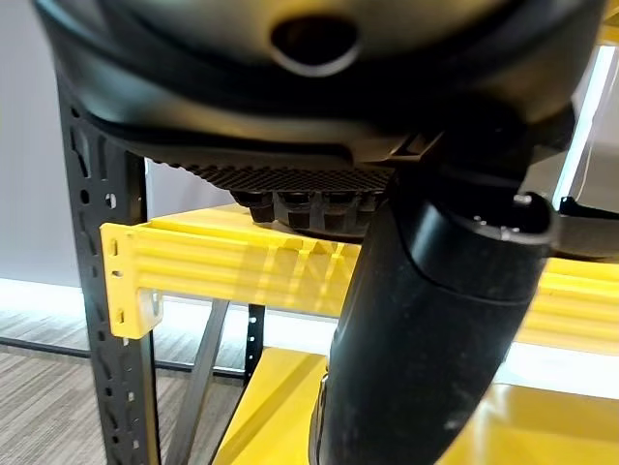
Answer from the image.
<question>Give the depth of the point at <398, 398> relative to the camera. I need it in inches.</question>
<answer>2.8</answer>
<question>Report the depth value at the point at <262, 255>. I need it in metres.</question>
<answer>0.228</answer>
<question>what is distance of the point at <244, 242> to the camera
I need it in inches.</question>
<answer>9.0</answer>
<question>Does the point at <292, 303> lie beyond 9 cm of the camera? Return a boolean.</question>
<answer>True</answer>
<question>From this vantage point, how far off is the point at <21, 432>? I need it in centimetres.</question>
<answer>63.6</answer>
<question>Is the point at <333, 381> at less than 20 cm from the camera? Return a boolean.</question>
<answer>True</answer>
